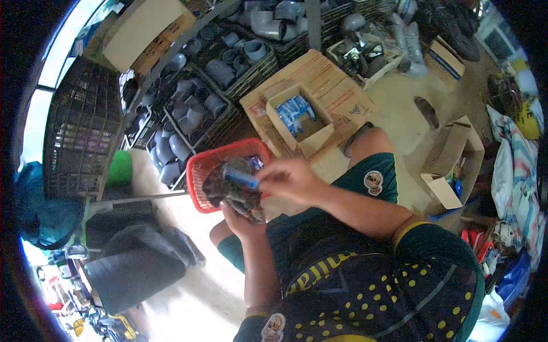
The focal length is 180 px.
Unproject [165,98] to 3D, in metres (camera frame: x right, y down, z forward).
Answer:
(-0.764, -0.502, 0.865)

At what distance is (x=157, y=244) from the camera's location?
1.07 m

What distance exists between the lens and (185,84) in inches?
32.46

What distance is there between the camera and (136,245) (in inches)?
39.19

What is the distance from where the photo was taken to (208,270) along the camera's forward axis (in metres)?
1.21

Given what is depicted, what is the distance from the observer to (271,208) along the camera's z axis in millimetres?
1047

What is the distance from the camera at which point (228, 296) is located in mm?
1258

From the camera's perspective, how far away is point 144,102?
88.6cm

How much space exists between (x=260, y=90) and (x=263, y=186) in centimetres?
59.7

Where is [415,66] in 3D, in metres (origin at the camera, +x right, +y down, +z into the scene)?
(0.997, -0.829, 0.845)

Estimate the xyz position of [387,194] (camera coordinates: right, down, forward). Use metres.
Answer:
(0.297, 0.053, 0.439)

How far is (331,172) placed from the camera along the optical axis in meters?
0.97

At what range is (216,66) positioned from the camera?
30.86 inches

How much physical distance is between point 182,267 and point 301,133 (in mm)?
1373

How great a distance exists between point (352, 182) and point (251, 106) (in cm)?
56.2

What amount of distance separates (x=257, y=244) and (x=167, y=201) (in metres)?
1.22
